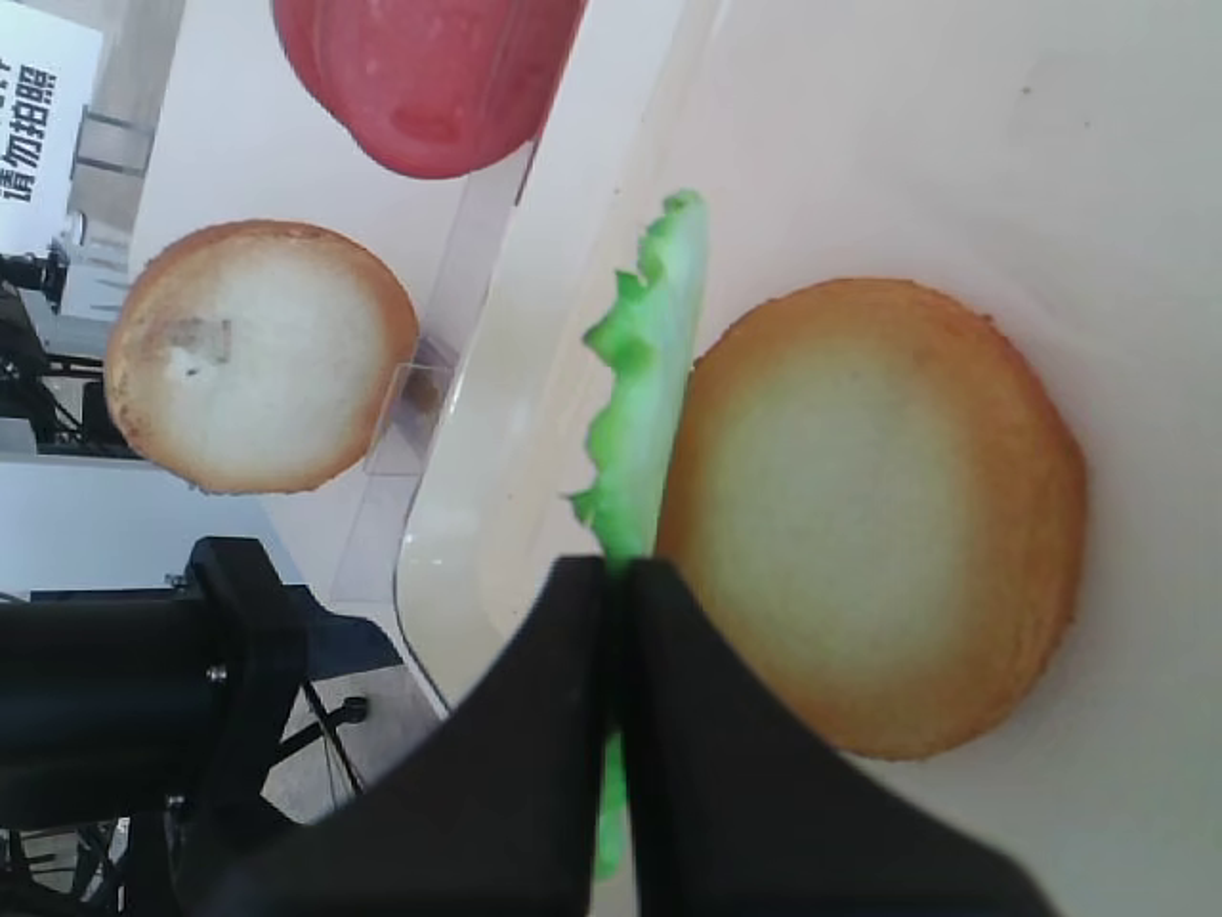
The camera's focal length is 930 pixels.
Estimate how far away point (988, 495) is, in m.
0.161
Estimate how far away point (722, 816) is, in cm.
6.4
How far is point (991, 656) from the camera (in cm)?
16.0
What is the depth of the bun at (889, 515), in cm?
18.5
